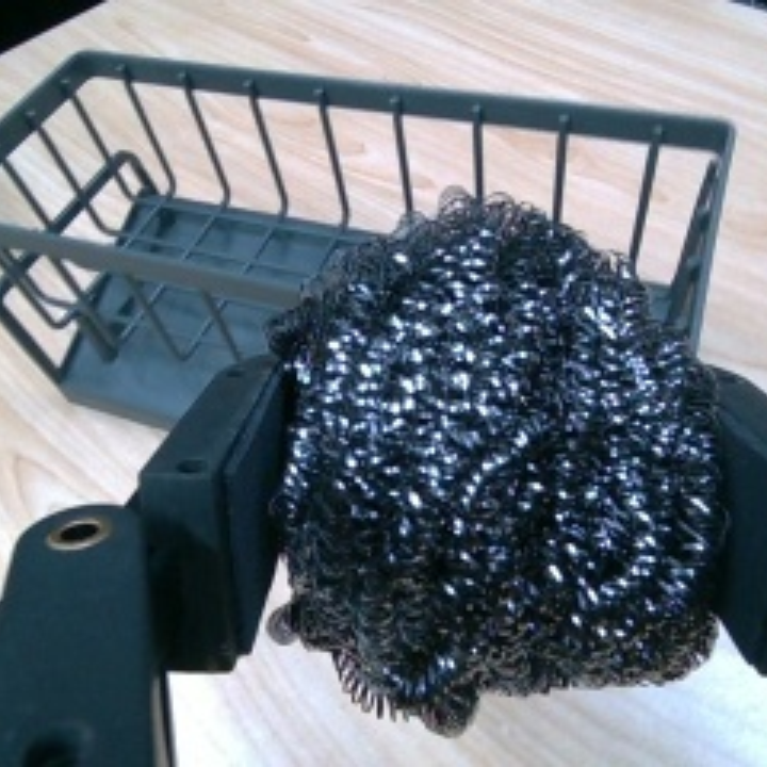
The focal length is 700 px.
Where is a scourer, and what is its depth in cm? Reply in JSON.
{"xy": [500, 516], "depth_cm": 7.3}
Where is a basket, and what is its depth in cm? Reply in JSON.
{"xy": [228, 215], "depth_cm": 28.2}
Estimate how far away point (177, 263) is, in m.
0.180
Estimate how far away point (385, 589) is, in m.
0.074
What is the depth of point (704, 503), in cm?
7.8
